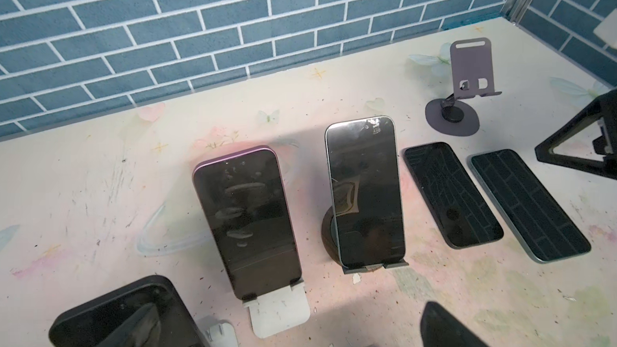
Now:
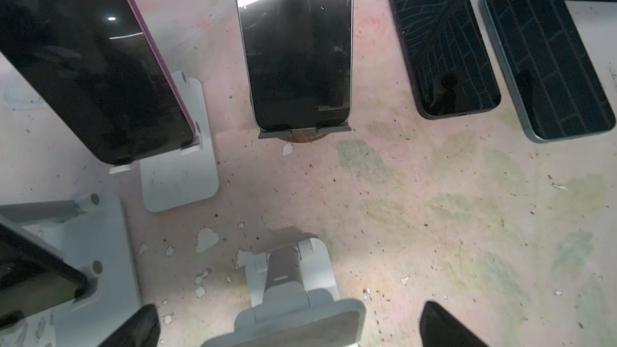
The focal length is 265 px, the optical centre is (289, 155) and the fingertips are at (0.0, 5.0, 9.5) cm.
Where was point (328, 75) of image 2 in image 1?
[389, 230]
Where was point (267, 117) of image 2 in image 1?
[349, 259]
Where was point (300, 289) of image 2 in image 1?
out of view
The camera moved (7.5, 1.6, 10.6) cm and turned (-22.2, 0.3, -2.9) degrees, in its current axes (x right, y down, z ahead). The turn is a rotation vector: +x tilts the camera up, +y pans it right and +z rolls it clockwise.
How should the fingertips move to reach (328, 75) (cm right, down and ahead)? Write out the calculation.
Same point in image 1: (389, 230)
Lens distortion: small
Without the rotation = (389, 230) rotated by (22.2, -0.3, 2.9) degrees = (383, 130)
Parallax in x = 383 - 328 = 55 px
Pixels from centre = 383 - 289 = 94 px
Depth = (focal length * move right - pixels from centre * move ahead) / parallax = (265 * 7.5 - 94 * 10.6) / 55 = (1987.5 - 996.4) / 55 = 991.1 / 55 = 18.0 cm
Right of the camera ≈ 2.7 cm
Down from the camera ≈ -5.1 cm
Offset = (right, down, depth) - fingertips = (2.7, -5.1, 18.0) - (0.0, 5.0, 9.5) = (2.7, -10.1, 8.5) cm
Between the fingers? no
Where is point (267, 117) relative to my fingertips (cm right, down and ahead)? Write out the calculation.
Same point in image 1: (349, 259)
Lens distortion: small
Without the rotation = (349, 259) rotated by (22.2, -0.3, 2.9) degrees = (341, 154)
Parallax in x = 341 - 267 = 74 px
Pixels from centre = 341 - 289 = 52 px
Depth = (focal length * move right - pixels from centre * move ahead) / parallax = (265 * 7.5 - 52 * 10.6) / 74 = (1987.5 - 551.2) / 74 = 1436.3 / 74 = 19.4 cm
Right of the camera ≈ -1.6 cm
Down from the camera ≈ -2.6 cm
Offset = (right, down, depth) - fingertips = (-1.6, -2.6, 19.4) - (0.0, 5.0, 9.5) = (-1.6, -7.6, 9.9) cm
Between the fingers? no
